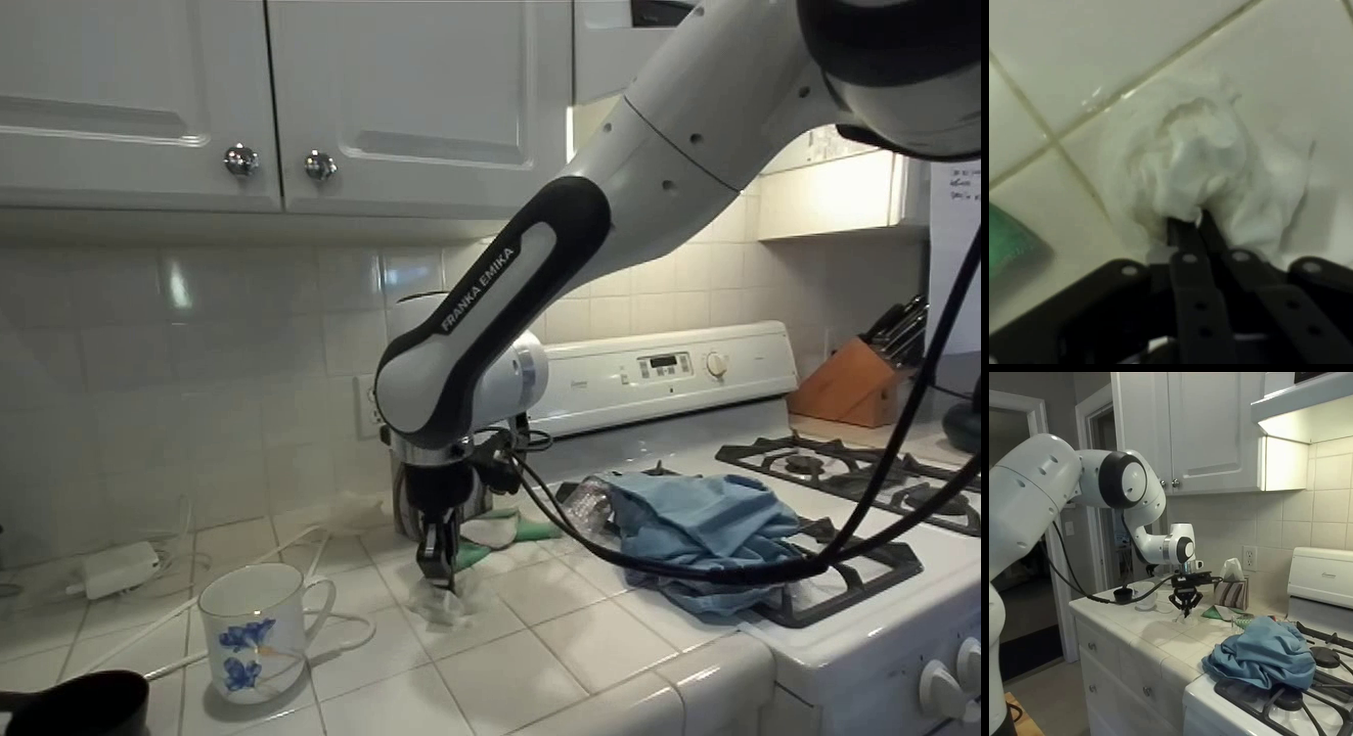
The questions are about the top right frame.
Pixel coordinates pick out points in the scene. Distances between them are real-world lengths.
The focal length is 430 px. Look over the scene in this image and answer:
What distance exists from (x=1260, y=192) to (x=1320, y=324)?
0.234 ft

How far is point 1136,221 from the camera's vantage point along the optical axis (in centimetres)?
16.6

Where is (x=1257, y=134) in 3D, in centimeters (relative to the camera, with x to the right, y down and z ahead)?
(3.2, -1.8, 16.8)

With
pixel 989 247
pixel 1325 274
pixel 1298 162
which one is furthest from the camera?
pixel 1298 162

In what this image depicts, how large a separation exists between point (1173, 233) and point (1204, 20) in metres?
0.07

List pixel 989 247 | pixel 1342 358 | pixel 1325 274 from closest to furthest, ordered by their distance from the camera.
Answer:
pixel 1342 358, pixel 1325 274, pixel 989 247

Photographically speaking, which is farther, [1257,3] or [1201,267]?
[1257,3]

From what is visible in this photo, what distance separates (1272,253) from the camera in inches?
7.02

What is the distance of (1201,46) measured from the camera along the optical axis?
155 mm

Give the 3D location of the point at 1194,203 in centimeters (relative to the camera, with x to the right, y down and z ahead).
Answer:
(0.8, 0.8, 15.9)

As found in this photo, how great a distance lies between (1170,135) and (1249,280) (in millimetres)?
61

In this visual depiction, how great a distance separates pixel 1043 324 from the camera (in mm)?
95

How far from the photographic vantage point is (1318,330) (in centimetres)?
9.4

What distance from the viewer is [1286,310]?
10.0 cm

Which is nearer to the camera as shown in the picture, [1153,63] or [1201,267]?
[1201,267]

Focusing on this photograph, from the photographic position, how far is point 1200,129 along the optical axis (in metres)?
0.15

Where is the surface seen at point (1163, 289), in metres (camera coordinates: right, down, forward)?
(-0.002, 0.030, 0.122)

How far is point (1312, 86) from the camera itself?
0.539 feet

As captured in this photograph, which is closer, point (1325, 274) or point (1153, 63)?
point (1325, 274)

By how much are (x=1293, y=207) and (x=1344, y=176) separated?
0.02 m

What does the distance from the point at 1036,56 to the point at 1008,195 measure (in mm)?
55

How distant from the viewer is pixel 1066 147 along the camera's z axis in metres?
0.16

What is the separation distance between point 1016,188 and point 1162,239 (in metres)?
0.06
